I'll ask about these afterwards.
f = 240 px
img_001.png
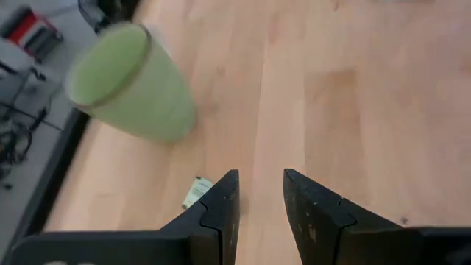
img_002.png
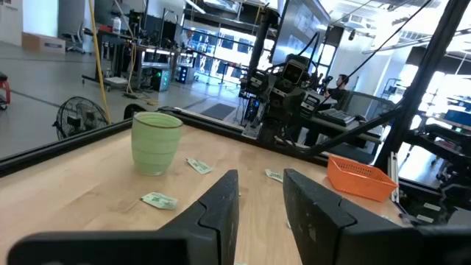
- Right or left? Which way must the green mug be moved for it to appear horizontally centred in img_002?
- Right
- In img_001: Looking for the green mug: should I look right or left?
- Left
